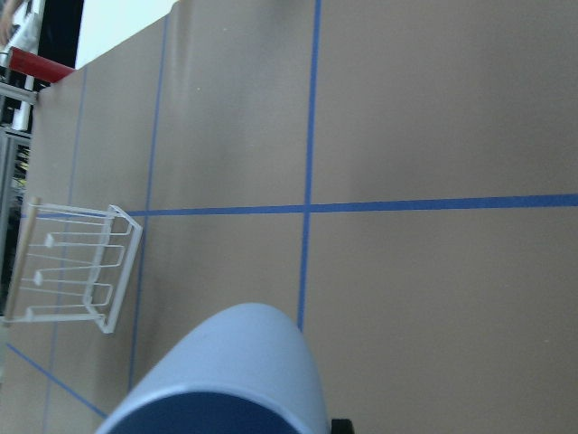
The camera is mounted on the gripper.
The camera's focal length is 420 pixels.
### Please report the distance between the lens and point (401, 81).
Approximately 46.0cm

### Pick the farther one: point (349, 240) or point (495, 363).
Point (349, 240)

### Point (524, 106) and point (343, 134): which is further from the camera?
Point (343, 134)

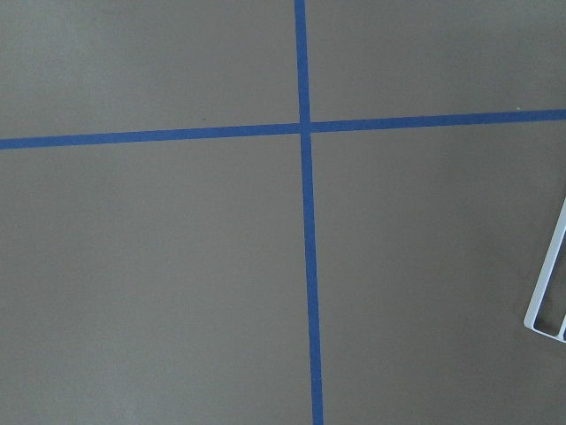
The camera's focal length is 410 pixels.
### Please report the distance between the lens and point (342, 349).
Approximately 39.1cm

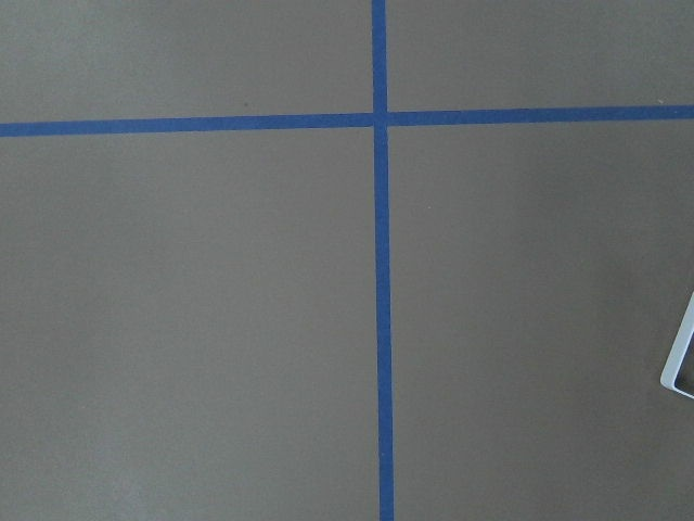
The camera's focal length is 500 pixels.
### Please report the distance between the lens and point (355, 18).
Approximately 36.5cm

